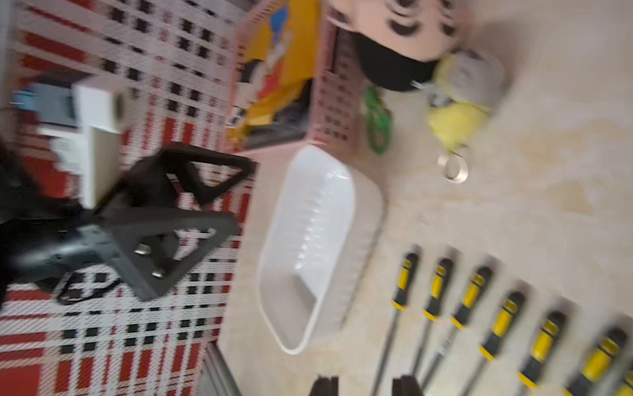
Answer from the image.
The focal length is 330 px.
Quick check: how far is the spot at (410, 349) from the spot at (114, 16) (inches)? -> Approx. 27.0 in
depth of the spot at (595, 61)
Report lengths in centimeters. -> Approx. 23.7 cm
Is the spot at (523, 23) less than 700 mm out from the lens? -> Yes
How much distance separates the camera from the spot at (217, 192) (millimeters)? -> Approx. 354 mm
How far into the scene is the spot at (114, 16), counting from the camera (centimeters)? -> Approx. 62.8 cm
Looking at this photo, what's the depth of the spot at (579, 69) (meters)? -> Approx. 0.246 m
